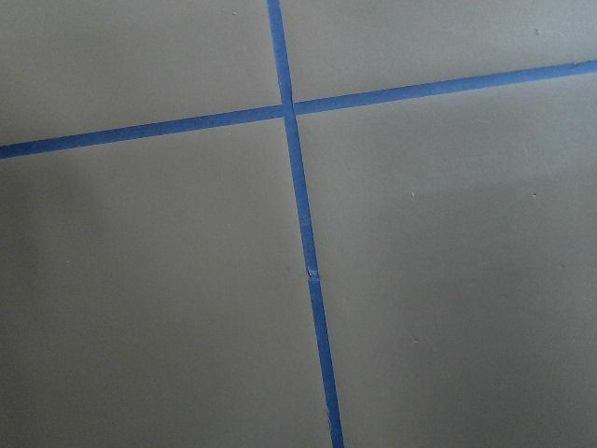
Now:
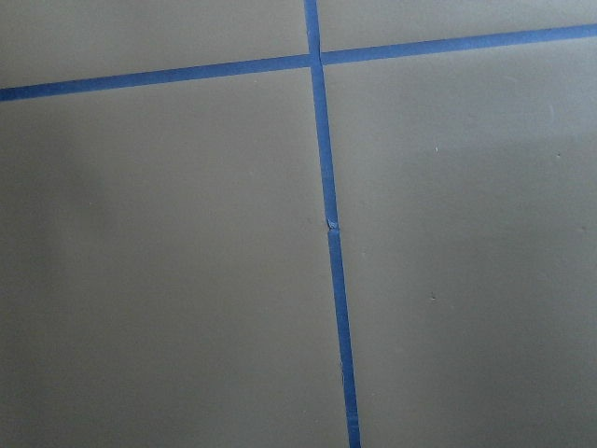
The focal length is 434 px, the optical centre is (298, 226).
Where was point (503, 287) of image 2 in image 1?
[485, 327]
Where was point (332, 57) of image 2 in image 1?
[305, 107]
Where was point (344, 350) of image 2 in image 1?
[329, 396]
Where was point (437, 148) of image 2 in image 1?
[414, 193]
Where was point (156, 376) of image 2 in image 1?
[142, 430]
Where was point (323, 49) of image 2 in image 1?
[295, 100]
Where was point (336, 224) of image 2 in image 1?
[316, 272]
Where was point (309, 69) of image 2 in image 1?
[282, 119]
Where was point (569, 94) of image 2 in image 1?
[542, 134]
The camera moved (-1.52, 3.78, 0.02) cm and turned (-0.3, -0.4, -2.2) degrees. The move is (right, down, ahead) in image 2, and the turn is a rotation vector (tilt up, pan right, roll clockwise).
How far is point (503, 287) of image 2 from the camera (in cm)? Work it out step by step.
Match in image 1: (485, 327)
Lens distortion: small
Corrected for the turn = (485, 327) rotated by (0.3, 0.4, 2.2) degrees = (484, 332)
Shift in y = 332 - 287 = 45 px
Pixels from centre = 332 - 226 = 106 px
Depth = (focal length * move down - pixels from centre * move ahead) / shift = (434 * 3.78 - 106 * 0.02) / 45 = (1640.52 - 2.12) / 45 = 1638.4 / 45 = 36.4 cm
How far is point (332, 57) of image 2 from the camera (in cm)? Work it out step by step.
Match in image 1: (305, 107)
Lens distortion: small
Corrected for the turn = (305, 107) rotated by (0.3, 0.4, 2.2) degrees = (313, 105)
Shift in y = 105 - 57 = 48 px
Pixels from centre = 105 - 226 = -121 px
Depth = (focal length * move down - pixels from centre * move ahead) / shift = (434 * 3.78 - (-121) * 0.02) / 48 = (1640.52 - (-2.42)) / 48 = 1642.94 / 48 = 34.2 cm
